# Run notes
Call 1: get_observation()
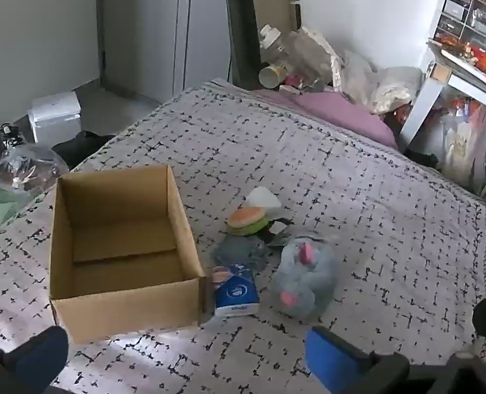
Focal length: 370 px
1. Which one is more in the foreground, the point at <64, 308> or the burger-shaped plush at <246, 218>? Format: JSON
{"result": "point at <64, 308>"}
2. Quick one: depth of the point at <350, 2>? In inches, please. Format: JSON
{"result_in": 42.6}
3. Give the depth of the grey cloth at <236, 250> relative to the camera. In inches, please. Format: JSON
{"result_in": 19.8}
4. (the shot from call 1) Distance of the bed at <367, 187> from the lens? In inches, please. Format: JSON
{"result_in": 26.4}
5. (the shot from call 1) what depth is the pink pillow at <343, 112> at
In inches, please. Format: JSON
{"result_in": 34.6}
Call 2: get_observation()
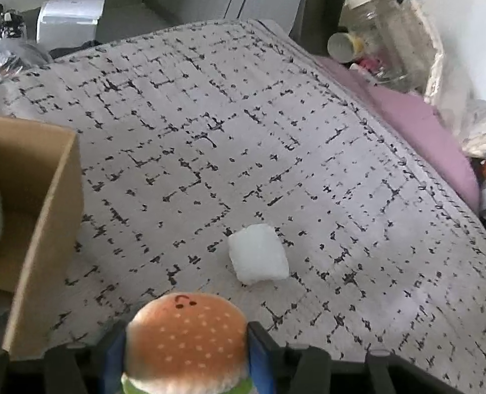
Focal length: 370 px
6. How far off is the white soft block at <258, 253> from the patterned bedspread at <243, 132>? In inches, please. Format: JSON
{"result_in": 6.1}
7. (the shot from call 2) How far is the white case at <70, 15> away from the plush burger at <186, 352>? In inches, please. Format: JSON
{"result_in": 47.5}
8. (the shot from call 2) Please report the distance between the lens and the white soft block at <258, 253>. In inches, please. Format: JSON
{"result_in": 11.2}
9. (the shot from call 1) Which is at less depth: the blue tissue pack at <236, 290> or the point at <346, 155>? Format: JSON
{"result": "blue tissue pack at <236, 290>"}
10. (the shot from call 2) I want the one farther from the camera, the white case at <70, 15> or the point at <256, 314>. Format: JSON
{"result": "white case at <70, 15>"}
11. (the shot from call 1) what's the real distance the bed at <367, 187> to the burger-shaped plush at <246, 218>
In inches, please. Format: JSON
{"result_in": 11.0}
